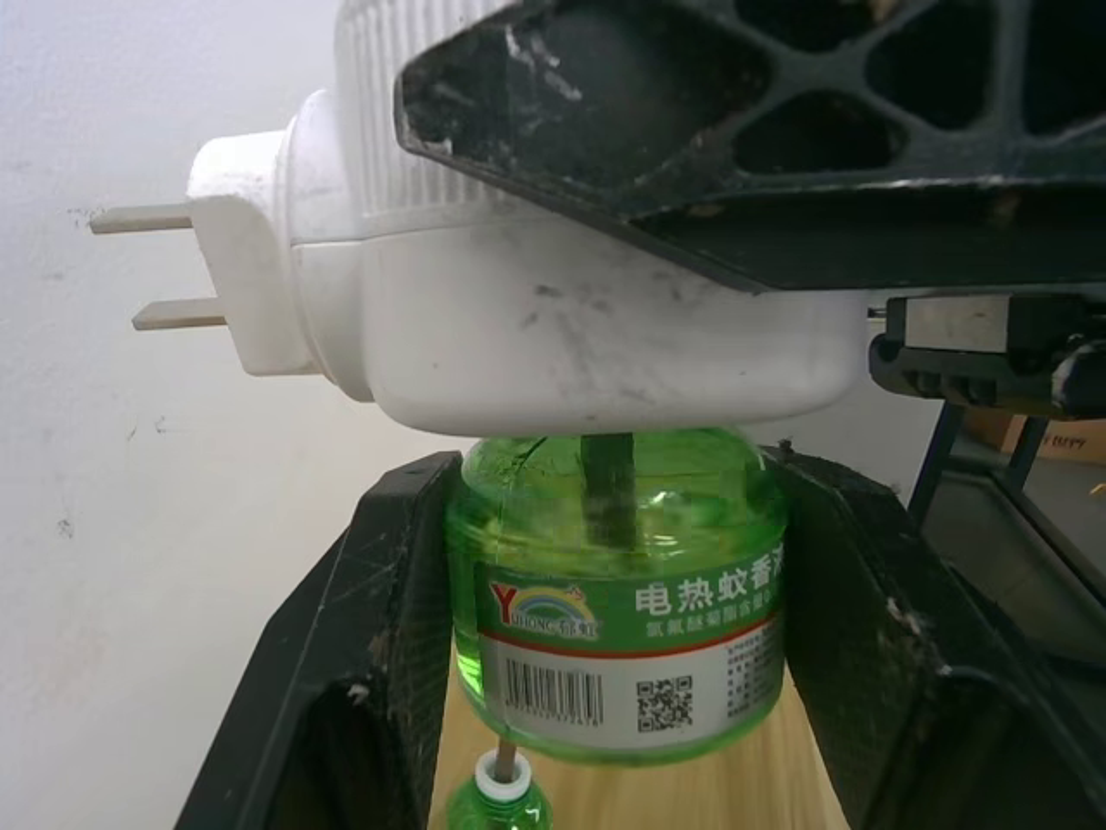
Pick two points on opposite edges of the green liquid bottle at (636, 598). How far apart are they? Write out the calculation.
Real size ≈ 3.7 cm
Edges: (453, 607), (779, 592)
Size in the image = √((779 - 453)² + (607 - 592)²) = 326 px
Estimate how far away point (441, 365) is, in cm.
6.8
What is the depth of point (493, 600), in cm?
7.4
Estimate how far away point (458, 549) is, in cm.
7.7
